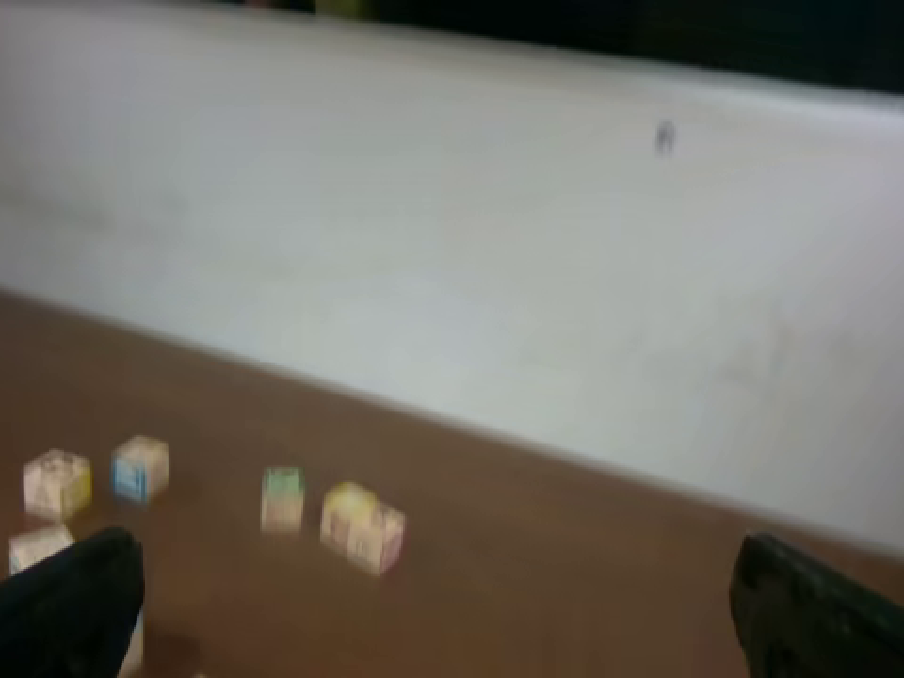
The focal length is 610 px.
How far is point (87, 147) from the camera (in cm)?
73.4
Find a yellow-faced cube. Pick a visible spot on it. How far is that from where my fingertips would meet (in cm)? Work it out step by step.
Where the fingertips would meet: at (434, 561), depth ≈ 9.5 cm
Yellow-faced cube: at (57, 483), depth ≈ 42.5 cm
Ahead = object depth − fingertip depth = 42.5 − 9.5 = 33.0 cm
Right of the fingertips ≈ -26.5 cm
Down from the fingertips ≈ 6.8 cm
Straight-line distance = √(ahead² + right² + down²) = √(33.0² + (-26.5)² + 6.8²) = 42.9 cm
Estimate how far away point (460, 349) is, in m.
0.663
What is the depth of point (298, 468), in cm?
54.5
